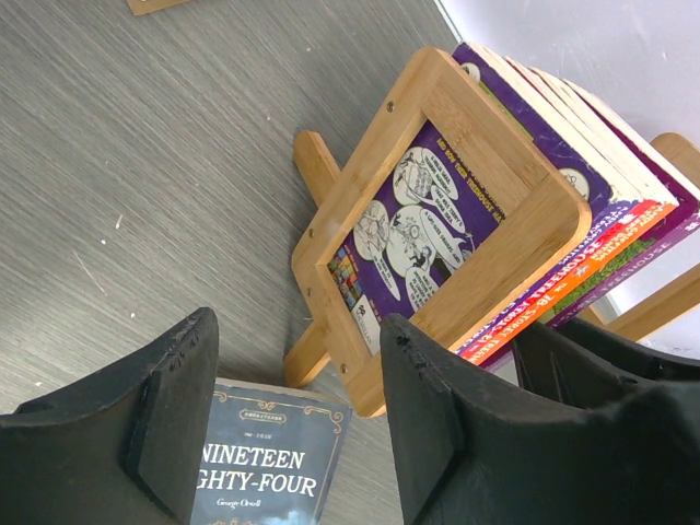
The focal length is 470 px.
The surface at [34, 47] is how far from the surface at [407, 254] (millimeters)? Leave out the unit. 267
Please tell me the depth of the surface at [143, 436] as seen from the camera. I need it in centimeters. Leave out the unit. 7.9
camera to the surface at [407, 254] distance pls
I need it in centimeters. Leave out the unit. 30.7
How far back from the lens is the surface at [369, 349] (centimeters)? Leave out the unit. 33.6
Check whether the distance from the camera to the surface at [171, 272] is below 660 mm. Yes
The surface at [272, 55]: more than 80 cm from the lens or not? No
